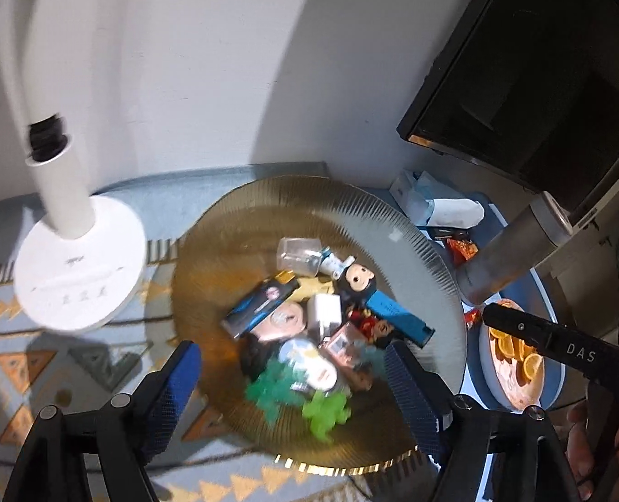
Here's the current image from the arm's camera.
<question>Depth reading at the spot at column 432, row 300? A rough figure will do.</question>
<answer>287 mm.</answer>
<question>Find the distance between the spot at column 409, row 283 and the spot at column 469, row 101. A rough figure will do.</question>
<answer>212 mm.</answer>
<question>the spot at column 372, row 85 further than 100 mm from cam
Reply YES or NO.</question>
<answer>YES.</answer>
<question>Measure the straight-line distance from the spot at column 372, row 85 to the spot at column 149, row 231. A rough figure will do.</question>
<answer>300 mm.</answer>
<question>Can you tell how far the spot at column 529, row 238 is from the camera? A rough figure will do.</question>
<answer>272 mm.</answer>
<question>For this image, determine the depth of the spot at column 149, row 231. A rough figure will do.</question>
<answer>264 mm.</answer>
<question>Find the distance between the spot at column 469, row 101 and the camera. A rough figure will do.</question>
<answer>201 mm.</answer>
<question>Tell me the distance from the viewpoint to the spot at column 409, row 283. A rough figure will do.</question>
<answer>314 mm.</answer>
